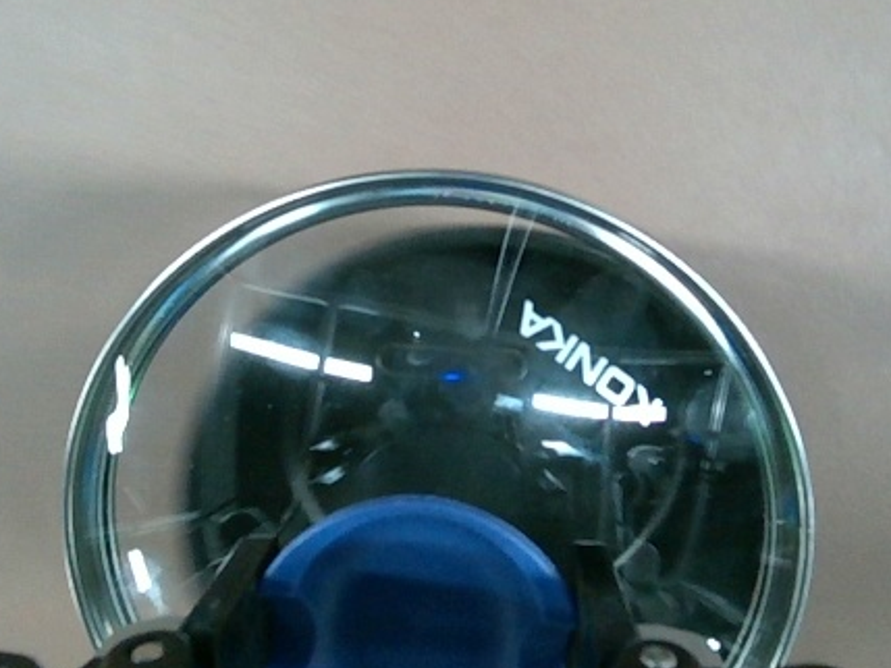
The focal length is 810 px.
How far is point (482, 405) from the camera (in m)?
0.231
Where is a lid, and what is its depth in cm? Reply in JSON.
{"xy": [470, 339], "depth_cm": 23.1}
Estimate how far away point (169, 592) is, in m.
0.212
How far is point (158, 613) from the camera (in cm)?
20.8
